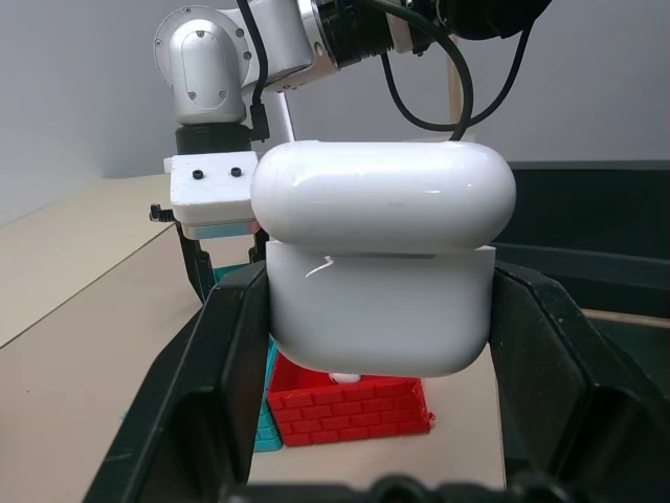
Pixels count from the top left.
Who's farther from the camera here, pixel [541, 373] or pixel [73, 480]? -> pixel [73, 480]
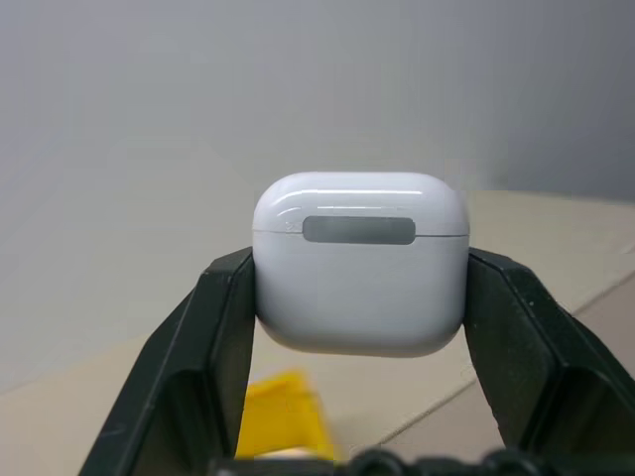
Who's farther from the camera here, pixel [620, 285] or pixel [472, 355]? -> pixel [620, 285]
